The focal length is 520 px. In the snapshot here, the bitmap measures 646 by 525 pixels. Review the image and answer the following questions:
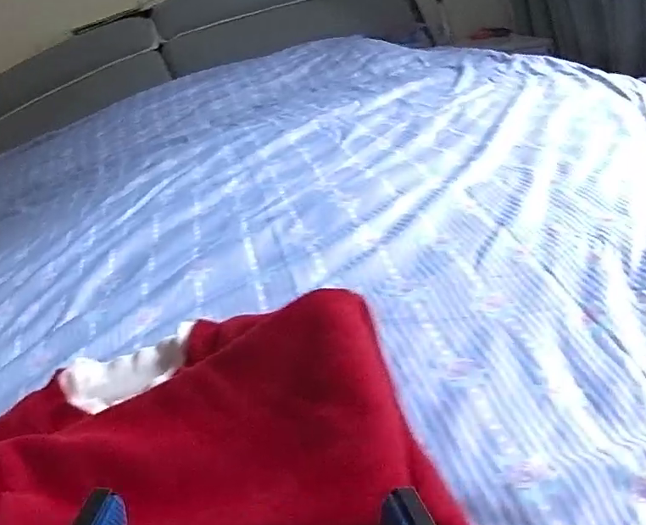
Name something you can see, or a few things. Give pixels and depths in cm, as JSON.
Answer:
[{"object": "small red sweater", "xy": [245, 442], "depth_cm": 26.4}, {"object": "blue bedsheet", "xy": [541, 215], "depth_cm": 43.9}]

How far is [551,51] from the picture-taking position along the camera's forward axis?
197.3 centimetres

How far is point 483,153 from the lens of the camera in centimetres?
57.8

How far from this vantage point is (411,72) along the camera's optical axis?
47.36 inches

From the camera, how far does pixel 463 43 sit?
2117 millimetres

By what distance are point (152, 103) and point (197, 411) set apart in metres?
1.312

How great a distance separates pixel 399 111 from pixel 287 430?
27.46 inches

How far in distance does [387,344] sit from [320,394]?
8.0 cm

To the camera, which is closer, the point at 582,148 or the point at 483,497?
the point at 483,497

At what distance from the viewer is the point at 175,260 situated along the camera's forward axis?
50.3 centimetres

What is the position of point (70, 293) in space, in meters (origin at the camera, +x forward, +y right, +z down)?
(0.513, -0.269, 0.027)

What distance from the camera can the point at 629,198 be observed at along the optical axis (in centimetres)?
43.7

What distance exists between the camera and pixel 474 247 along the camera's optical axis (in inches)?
16.19

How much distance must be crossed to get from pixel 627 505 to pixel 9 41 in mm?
2279

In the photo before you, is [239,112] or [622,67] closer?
[239,112]

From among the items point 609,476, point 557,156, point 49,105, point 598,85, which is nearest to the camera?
point 609,476

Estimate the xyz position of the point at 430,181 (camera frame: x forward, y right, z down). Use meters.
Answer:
(0.536, 0.113, -0.086)

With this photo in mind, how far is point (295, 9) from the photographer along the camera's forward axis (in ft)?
5.600
